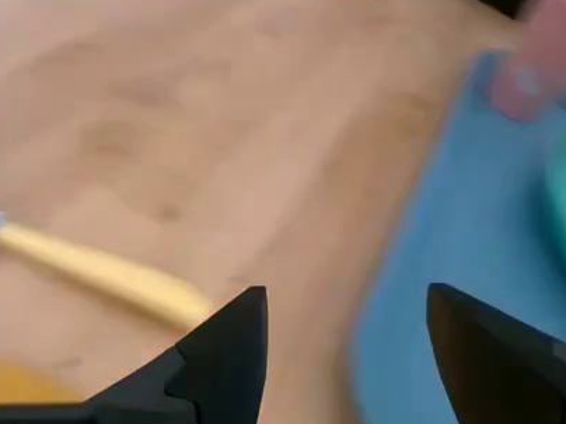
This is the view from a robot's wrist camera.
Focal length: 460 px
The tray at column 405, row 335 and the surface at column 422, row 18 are 38.2 centimeters apart.
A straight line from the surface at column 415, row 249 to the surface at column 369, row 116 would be 12.4 centimeters long.
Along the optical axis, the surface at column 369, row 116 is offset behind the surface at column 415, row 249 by 7.1 centimeters.
